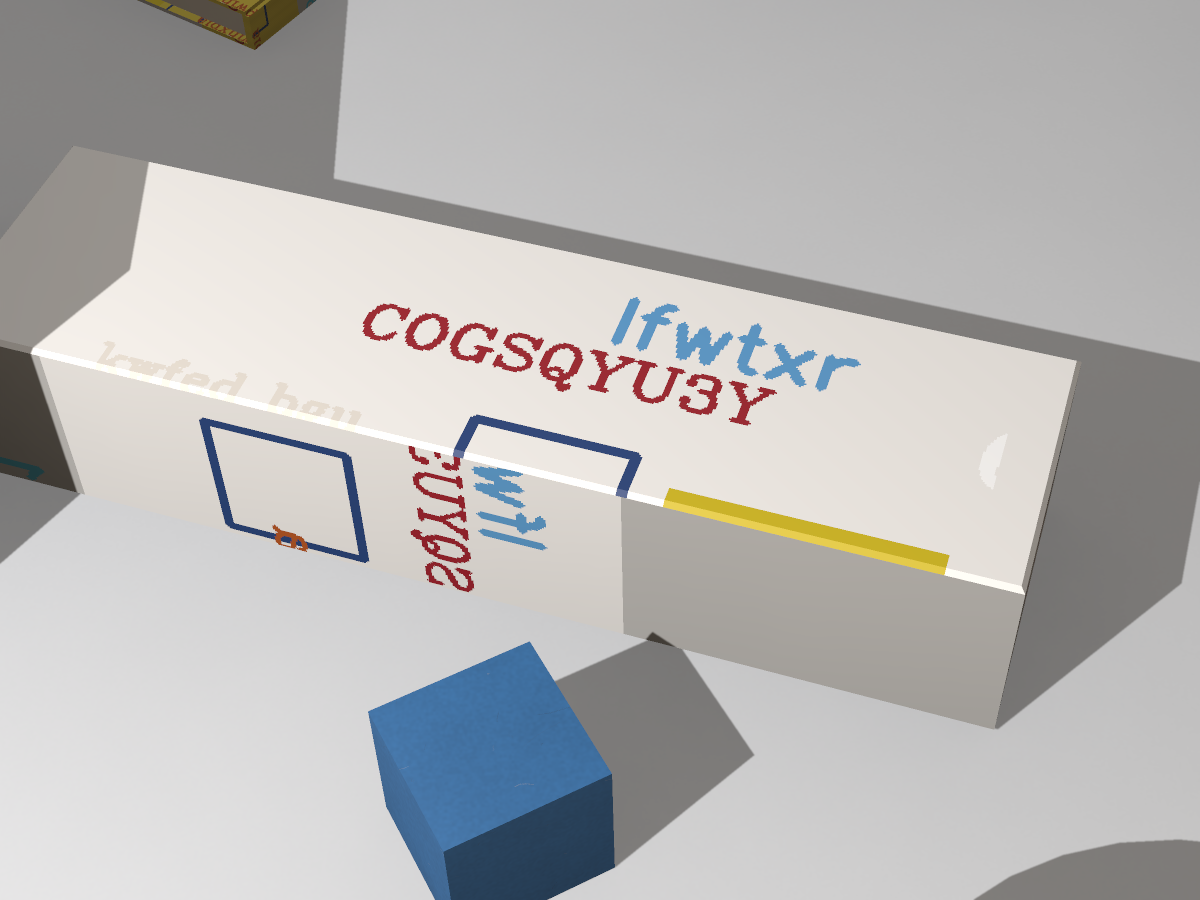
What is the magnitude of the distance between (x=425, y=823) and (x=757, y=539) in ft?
0.215

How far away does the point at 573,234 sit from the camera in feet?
1.301

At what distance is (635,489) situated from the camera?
303mm

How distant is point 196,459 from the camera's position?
0.333m

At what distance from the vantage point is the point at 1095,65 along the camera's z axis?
42.9cm

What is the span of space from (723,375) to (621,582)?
0.037m

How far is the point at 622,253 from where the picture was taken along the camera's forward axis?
0.393 m

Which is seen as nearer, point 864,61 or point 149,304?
point 149,304

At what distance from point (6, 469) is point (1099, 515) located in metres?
0.193

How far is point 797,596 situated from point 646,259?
105 mm

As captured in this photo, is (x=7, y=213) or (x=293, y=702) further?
(x=7, y=213)

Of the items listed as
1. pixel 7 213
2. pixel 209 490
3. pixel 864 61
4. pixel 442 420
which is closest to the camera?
pixel 442 420

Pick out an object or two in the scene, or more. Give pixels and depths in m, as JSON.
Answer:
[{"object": "cube", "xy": [496, 783], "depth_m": 0.282}]

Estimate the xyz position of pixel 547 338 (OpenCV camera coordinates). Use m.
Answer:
(-0.009, -0.018, 0.325)

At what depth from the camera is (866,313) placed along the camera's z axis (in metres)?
0.380

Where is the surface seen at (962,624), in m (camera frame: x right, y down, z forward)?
(0.055, 0.026, 0.299)

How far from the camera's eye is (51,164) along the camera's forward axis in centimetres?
41.4

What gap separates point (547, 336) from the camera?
32.6cm
